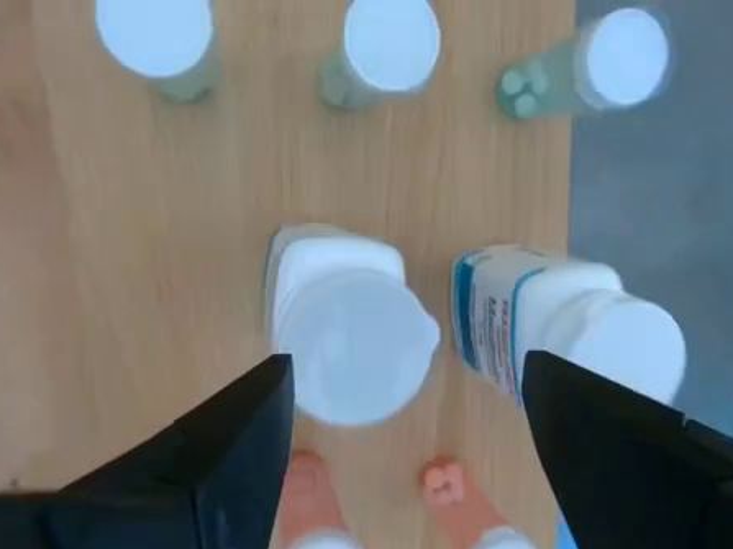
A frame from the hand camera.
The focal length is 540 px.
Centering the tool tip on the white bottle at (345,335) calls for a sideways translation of 1.3 centimetres left.
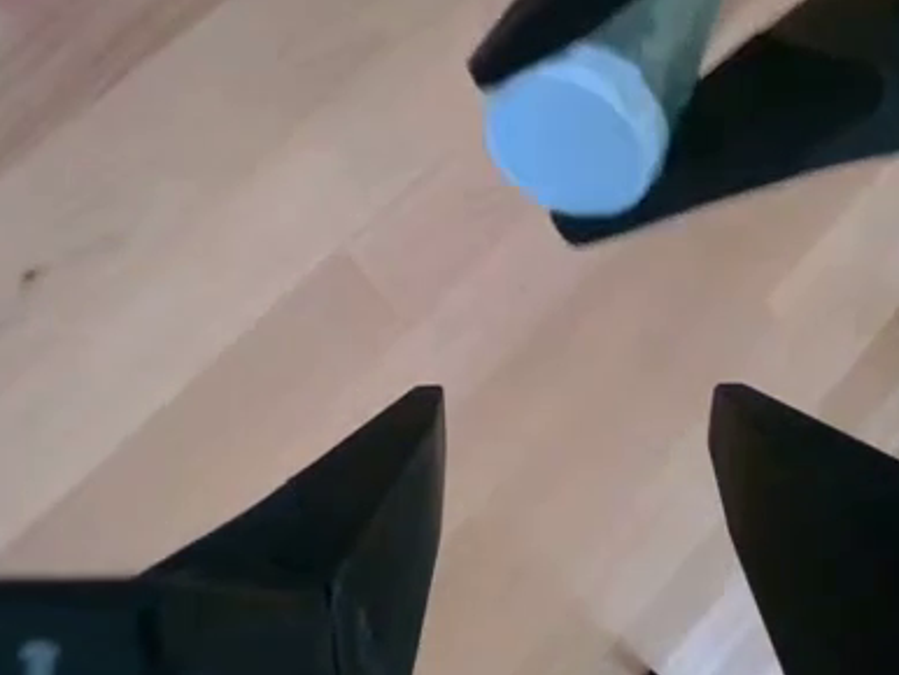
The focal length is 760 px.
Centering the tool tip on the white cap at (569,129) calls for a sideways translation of 0.1 centimetres left.
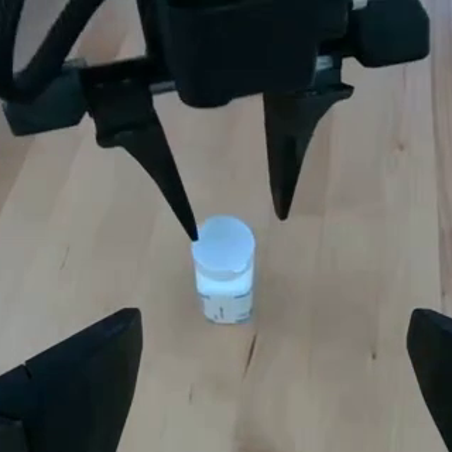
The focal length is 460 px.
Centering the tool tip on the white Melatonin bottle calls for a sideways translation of 1.4 centimetres left.
